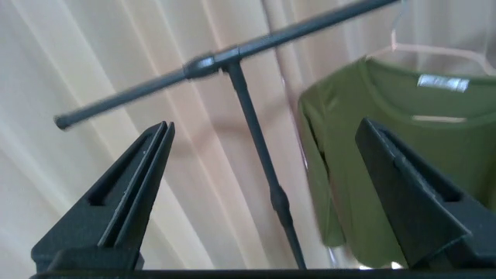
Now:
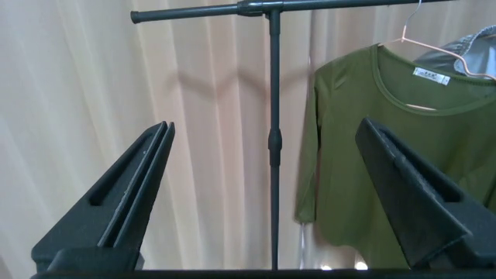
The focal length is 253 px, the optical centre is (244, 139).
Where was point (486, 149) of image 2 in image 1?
out of view
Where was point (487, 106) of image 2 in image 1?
out of view
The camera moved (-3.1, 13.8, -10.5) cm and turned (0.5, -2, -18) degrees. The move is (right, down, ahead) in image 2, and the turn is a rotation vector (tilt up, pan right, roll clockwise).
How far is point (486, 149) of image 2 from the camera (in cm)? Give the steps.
In image 1: out of view, so can't triangulate
Estimated depth: about 37.5 cm
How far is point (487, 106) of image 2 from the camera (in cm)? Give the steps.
In image 1: out of view, so can't triangulate
Estimated depth: about 36.5 cm
